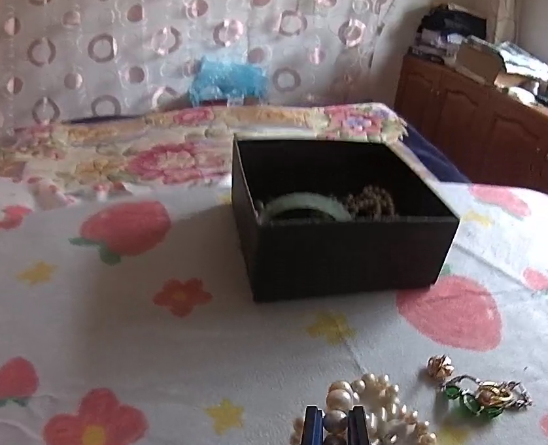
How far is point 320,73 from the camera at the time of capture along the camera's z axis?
2.08 metres

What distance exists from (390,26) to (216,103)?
3.416 feet

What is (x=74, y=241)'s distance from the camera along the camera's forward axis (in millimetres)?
290

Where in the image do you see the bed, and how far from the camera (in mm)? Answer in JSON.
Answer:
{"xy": [140, 346], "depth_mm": 208}

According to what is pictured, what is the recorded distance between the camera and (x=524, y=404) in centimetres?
17.6

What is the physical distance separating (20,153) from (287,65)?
4.629 feet

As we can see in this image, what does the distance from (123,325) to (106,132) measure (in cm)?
119.1

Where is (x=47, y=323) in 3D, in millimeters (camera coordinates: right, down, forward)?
(-143, 53, 217)

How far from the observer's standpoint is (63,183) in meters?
0.97

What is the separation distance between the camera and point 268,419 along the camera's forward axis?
0.17 metres

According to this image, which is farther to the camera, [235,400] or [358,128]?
[358,128]

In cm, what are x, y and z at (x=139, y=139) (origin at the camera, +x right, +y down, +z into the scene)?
(-42.5, -27.7, 121.7)

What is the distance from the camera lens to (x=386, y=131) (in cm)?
135.2

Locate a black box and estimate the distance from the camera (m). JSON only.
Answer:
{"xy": [343, 261], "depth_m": 0.231}

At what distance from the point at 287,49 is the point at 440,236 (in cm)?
199.5

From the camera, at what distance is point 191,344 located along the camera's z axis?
0.21 meters

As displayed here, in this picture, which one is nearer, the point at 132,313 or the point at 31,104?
the point at 132,313

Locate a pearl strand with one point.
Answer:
[389,417]

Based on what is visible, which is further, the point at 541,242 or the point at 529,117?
the point at 529,117

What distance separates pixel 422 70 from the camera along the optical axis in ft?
6.56
